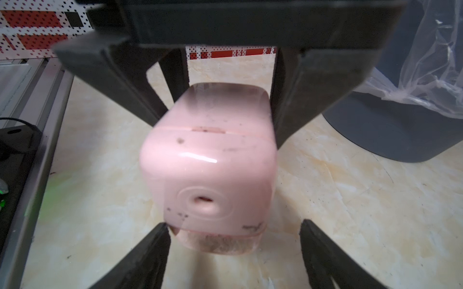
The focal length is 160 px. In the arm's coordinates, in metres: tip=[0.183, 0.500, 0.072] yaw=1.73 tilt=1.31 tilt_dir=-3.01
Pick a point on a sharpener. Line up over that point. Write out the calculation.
Sharpener: at (210, 162)
Where the gripper would land: (234, 234)
Gap right in the image ≈ -0.014 m
Gap up in the image ≈ -0.002 m
Image right, in the arm's axes = (cos(yaw), sin(yaw)) = (cos(1.73), sin(1.73)) = (-0.159, 0.987)
Image up, in the arm's axes = (-sin(yaw), cos(yaw)) = (-0.987, -0.159)
Move = gap right · image right + gap up · image up = -0.014 · (-0.159, 0.987) + (-0.002) · (-0.987, -0.159) = (0.004, -0.013) m
Goal = tip + move = (0.183, 0.500) + (0.004, -0.013) = (0.187, 0.487) m
Length of the move = √(0.004² + (-0.013)²) = 0.014 m
Lined up before moving (within 0.02 m)? 0.014 < 0.02, so yes
